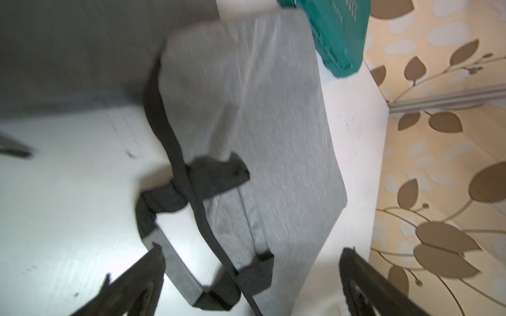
(1) The black strap @ (190, 179) is to the right of the end effector, true?
Solution: no
(2) Is the black strap @ (190, 179) still farther away than 16 cm along the line the tool tip is pointing?
Solution: no
